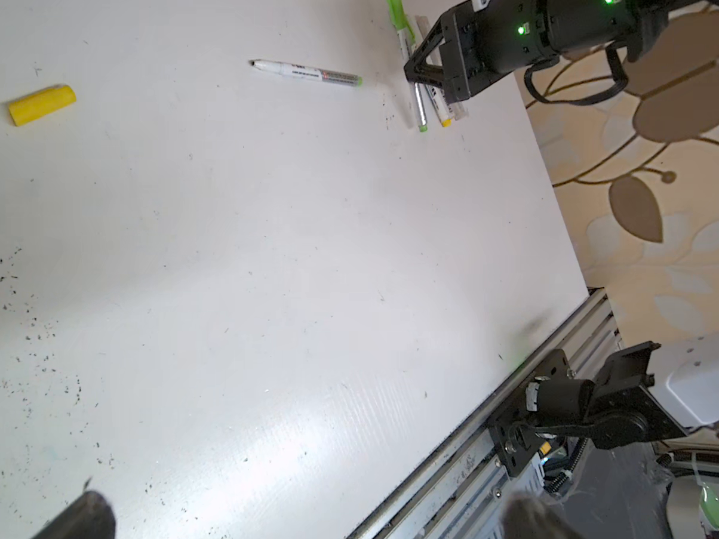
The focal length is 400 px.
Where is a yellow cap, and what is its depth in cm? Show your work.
Location: (30, 107)
Edges: (11, 115), (72, 91)
Size in the image = sqrt((72 - 11)^2 + (115 - 91)^2) = 66 px
Actual size ≈ 4.0 cm
Depth = focal length * actual size / size in the image = 400 * 4.0 / 66 = 24.2 cm
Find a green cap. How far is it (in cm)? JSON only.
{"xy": [401, 23], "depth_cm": 48.6}
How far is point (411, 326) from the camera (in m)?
0.420
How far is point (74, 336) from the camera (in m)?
0.254
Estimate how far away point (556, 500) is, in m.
0.500
